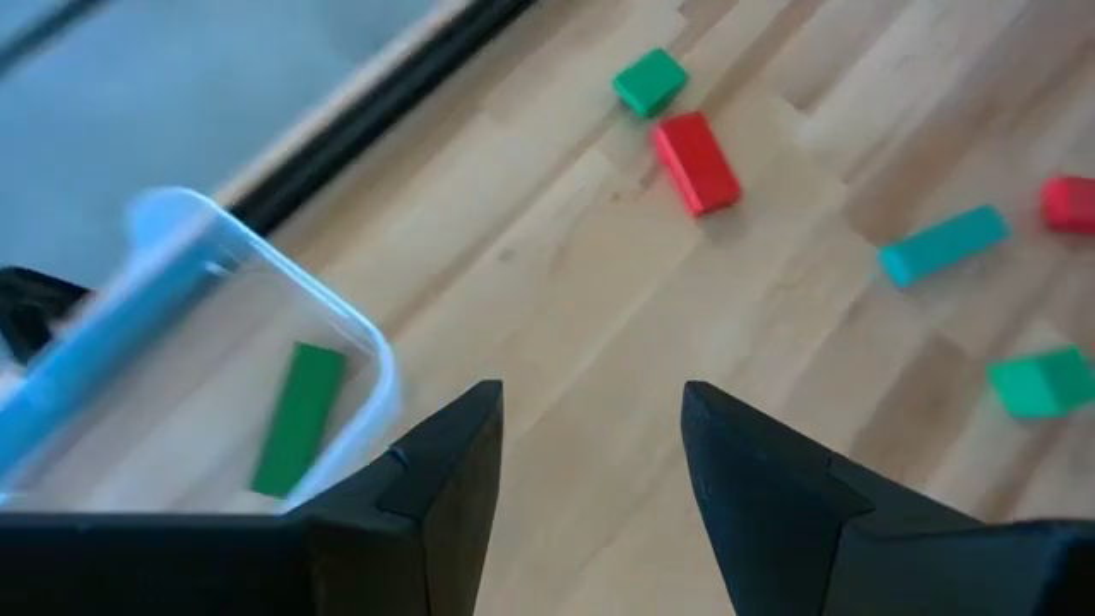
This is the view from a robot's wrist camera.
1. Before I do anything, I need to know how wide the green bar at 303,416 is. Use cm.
Approximately 2.7cm
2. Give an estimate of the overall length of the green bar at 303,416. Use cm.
Approximately 7.7cm
